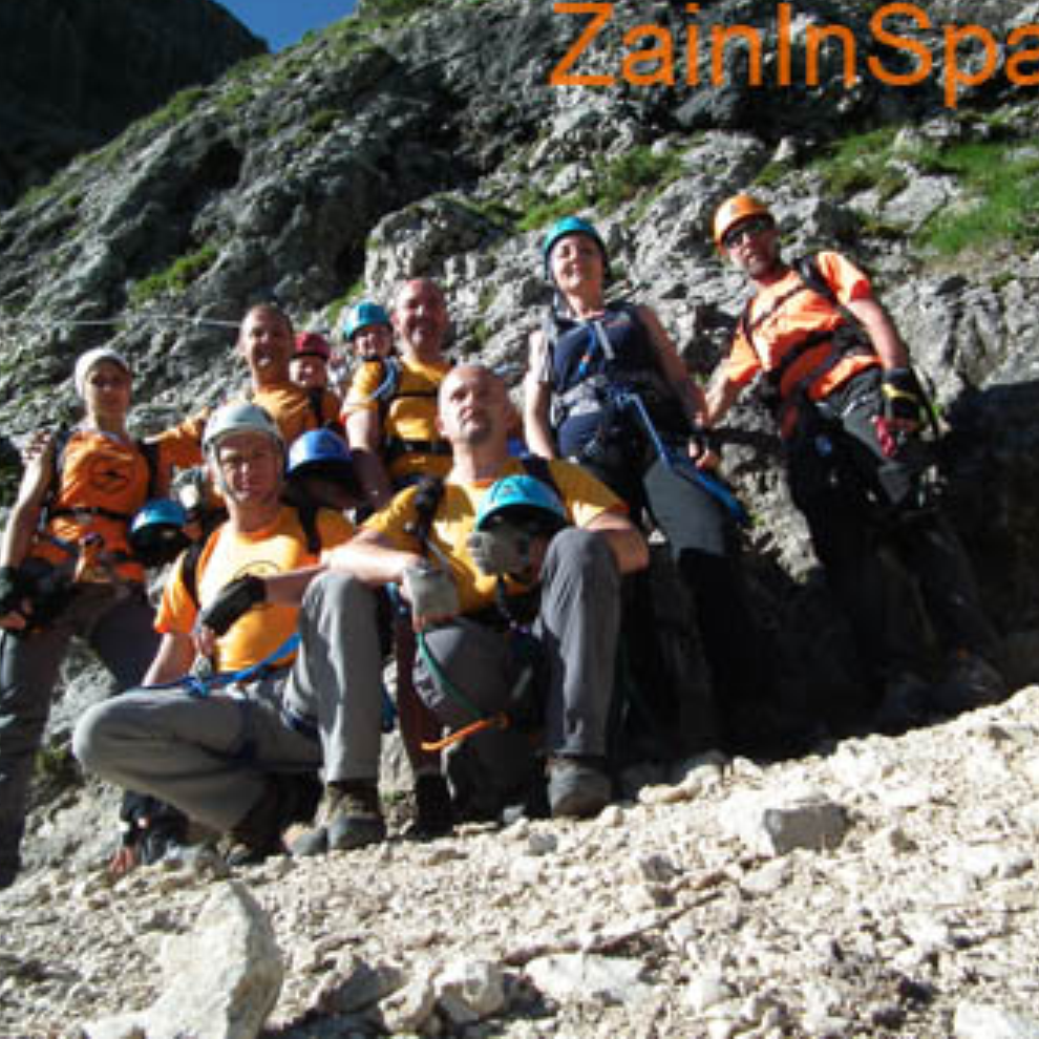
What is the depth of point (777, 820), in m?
2.533
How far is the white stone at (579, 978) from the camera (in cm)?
197.5
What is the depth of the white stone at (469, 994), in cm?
192.7
